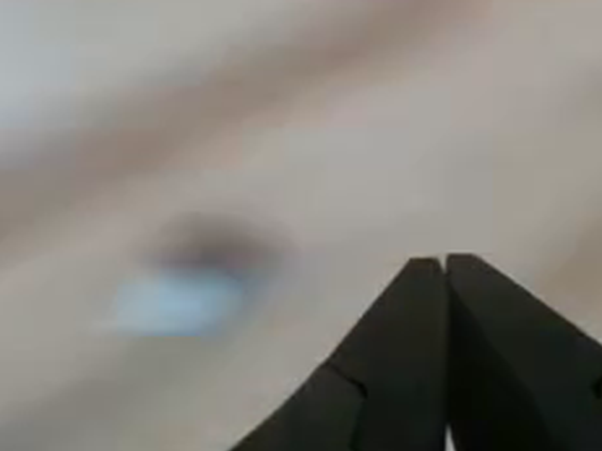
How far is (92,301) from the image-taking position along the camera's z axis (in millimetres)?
282

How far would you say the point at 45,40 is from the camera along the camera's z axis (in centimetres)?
27.6

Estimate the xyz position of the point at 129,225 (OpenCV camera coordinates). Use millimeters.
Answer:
(-56, -1, 286)

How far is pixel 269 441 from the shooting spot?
0.064m

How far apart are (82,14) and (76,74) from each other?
0.066ft

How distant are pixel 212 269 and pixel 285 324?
3.3cm

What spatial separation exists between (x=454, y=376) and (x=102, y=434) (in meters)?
0.217

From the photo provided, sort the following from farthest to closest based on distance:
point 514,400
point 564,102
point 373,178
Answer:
1. point 564,102
2. point 373,178
3. point 514,400

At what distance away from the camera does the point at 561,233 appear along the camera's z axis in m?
0.347

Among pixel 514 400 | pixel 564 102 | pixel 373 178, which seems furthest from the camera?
pixel 564 102

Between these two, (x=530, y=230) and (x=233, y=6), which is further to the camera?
(x=530, y=230)

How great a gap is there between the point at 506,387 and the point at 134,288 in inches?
8.85

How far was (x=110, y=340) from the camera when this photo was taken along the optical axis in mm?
284

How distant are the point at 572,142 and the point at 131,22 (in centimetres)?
18.6

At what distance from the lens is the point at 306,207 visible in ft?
1.009

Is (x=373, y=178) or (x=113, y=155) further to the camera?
(x=373, y=178)

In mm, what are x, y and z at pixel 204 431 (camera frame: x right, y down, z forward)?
(-31, 68, 295)

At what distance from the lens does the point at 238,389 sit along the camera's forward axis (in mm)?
299

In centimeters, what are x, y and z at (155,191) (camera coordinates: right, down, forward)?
(-4.8, -1.2, 28.9)

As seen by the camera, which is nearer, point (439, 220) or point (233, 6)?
point (233, 6)

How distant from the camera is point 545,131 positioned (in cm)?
34.4

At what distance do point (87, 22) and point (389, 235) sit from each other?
0.432ft

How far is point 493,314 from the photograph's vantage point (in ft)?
0.283
